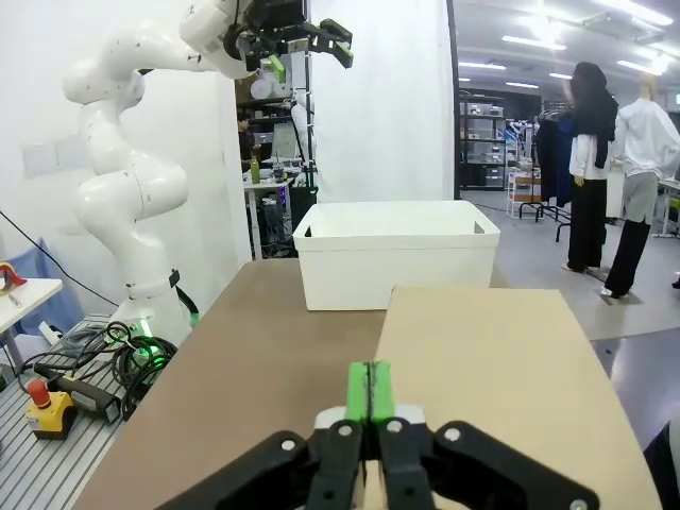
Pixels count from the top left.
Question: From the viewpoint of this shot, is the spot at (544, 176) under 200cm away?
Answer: No.

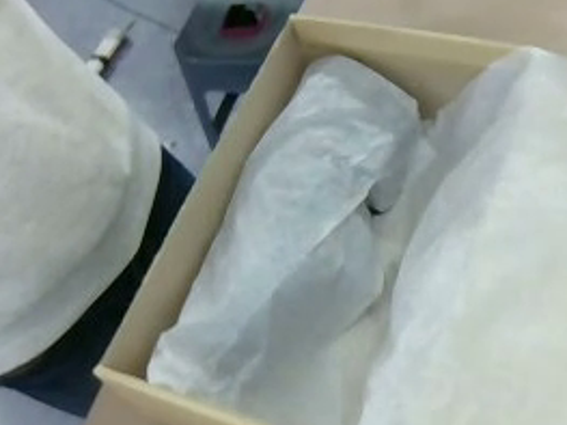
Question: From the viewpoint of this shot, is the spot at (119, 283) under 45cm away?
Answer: No.

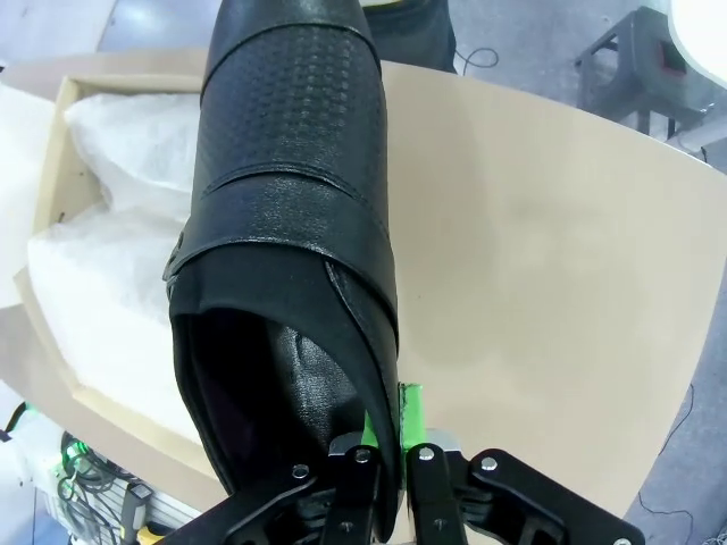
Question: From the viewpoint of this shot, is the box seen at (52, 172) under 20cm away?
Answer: No.

